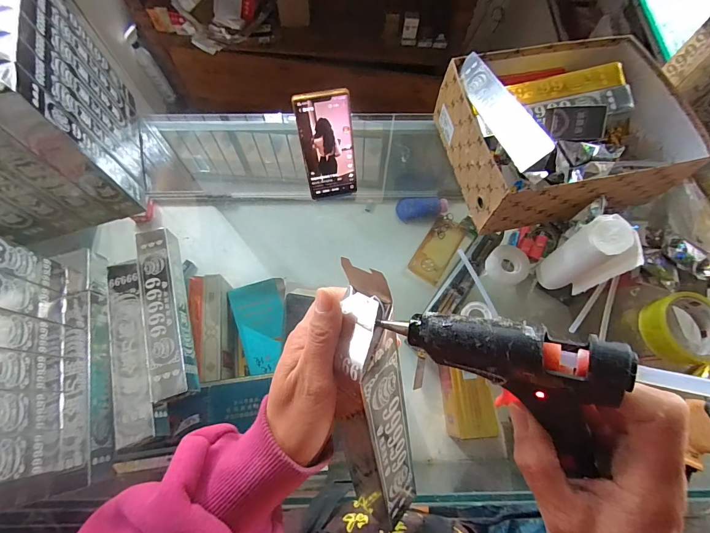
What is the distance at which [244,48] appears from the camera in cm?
121.2

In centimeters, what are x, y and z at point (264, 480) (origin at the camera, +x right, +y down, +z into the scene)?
(-5.4, 12.7, 20.3)

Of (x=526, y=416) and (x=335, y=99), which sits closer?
(x=526, y=416)

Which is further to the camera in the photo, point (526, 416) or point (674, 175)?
point (674, 175)

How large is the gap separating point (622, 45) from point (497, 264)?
0.378m

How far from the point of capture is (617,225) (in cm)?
39.1

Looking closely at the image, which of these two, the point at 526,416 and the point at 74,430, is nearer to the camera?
the point at 526,416

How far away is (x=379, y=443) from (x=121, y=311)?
374 mm

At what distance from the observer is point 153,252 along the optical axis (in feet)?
1.511

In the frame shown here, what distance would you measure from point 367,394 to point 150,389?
0.318m

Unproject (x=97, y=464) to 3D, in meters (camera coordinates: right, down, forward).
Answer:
(-0.294, 0.226, 0.391)

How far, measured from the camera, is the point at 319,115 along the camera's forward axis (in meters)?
0.446

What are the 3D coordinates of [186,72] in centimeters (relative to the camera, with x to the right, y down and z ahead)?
(-64.4, -74.3, 131.5)

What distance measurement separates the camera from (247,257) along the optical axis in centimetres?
75.1

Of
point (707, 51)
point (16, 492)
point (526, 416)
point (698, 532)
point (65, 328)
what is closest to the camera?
point (526, 416)

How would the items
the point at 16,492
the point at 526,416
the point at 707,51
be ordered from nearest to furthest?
the point at 526,416 → the point at 16,492 → the point at 707,51

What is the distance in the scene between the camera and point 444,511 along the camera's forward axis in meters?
0.402

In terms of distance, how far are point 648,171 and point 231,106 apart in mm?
1450

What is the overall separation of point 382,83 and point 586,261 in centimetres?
121.7

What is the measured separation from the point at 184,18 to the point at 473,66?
1.149m

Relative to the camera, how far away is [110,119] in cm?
49.7

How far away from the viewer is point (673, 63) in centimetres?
52.3

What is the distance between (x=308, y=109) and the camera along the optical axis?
0.437 m
